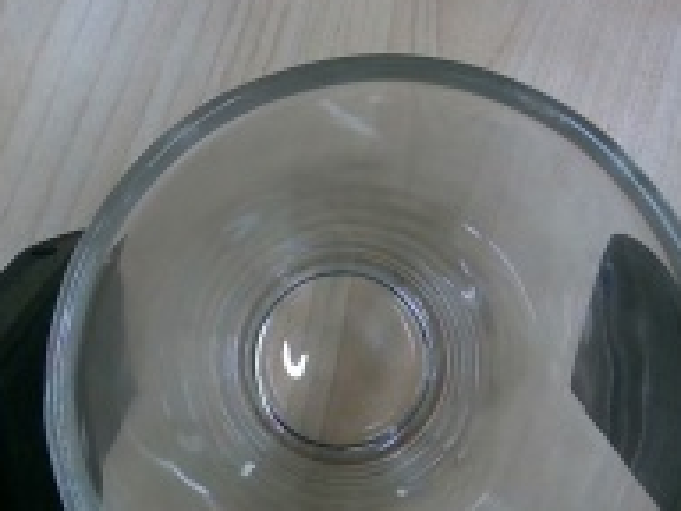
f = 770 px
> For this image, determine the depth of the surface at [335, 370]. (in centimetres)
Roughly 17.5 centimetres
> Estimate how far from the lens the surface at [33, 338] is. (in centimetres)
Roughly 7.7 centimetres
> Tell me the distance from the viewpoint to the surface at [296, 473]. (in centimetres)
Roughly 17.0 centimetres
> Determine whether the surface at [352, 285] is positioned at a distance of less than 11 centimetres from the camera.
No
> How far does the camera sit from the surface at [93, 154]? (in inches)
Roughly 7.2 inches
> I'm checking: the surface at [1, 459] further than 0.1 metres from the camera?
No
